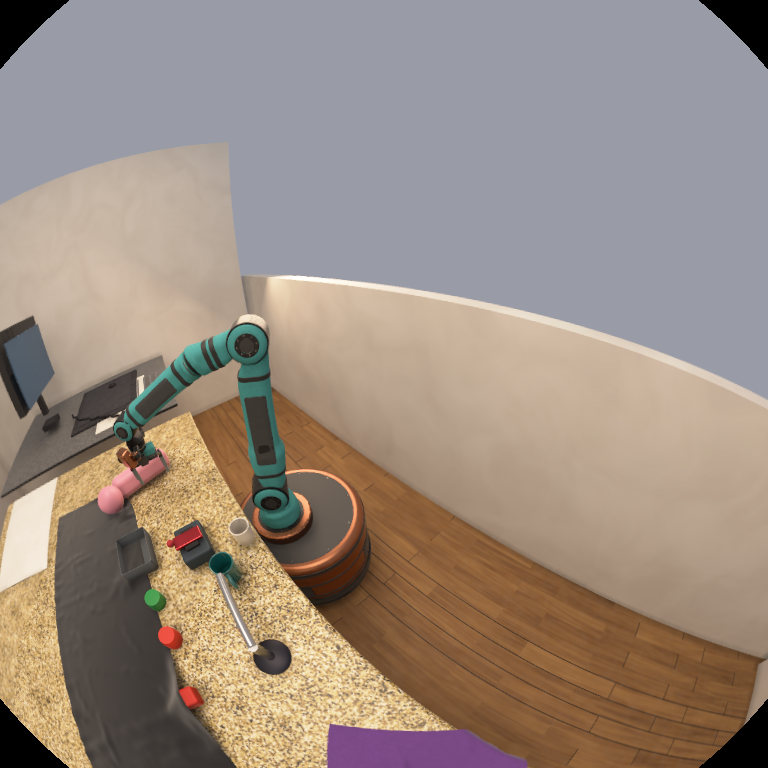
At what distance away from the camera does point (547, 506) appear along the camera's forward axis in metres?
1.106

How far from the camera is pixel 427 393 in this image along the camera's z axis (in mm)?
1410

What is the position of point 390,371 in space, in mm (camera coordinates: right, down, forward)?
(34, -65, 1548)

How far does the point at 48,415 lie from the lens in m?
1.336

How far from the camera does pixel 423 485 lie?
172.4cm

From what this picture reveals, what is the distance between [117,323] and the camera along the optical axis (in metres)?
1.819

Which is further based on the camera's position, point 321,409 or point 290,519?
point 321,409

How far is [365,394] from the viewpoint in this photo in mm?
1800

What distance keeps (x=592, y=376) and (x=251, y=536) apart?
1166 millimetres

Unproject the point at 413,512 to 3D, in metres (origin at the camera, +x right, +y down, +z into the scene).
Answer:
(0.175, 0.761, 1.655)

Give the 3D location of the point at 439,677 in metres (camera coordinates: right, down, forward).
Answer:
(0.233, 1.231, 0.808)

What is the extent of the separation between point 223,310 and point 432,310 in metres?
2.245

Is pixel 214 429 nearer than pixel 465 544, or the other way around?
pixel 465 544

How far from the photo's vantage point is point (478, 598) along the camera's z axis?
1.137 m

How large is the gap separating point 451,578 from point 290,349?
2010 mm

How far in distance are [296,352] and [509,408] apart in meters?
1.722

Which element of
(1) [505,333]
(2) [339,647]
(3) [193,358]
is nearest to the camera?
(2) [339,647]

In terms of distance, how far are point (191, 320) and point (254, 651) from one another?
272.8 cm

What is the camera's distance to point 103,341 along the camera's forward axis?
1.758 metres

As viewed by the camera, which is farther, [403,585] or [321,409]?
[321,409]

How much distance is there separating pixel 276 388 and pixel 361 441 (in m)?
1.388

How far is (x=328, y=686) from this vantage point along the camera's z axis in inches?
15.73

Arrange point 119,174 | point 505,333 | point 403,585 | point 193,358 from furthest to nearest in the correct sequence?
point 119,174 → point 403,585 → point 505,333 → point 193,358
